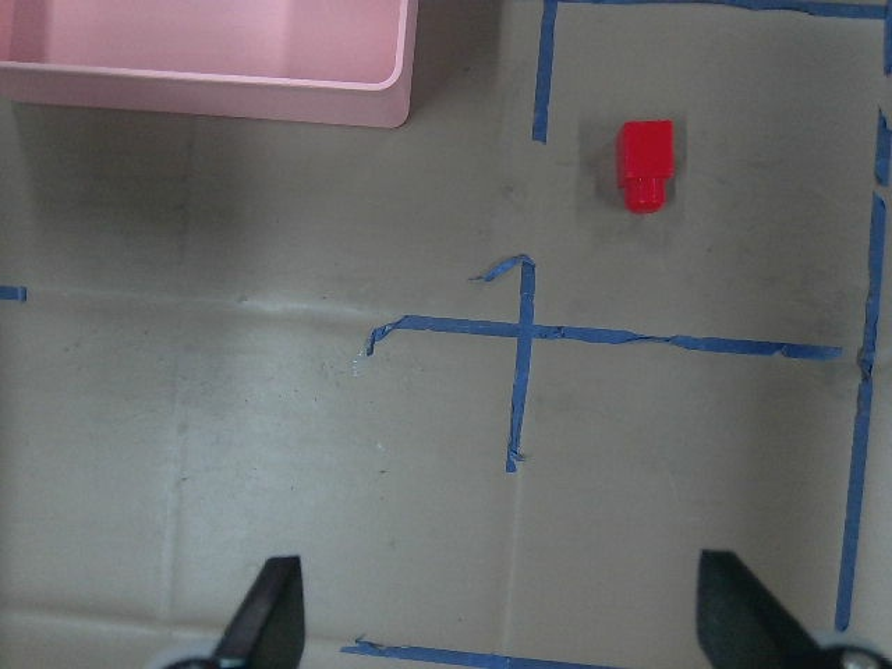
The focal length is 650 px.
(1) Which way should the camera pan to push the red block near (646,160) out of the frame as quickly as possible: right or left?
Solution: left
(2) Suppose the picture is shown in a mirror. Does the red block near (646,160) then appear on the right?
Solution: no
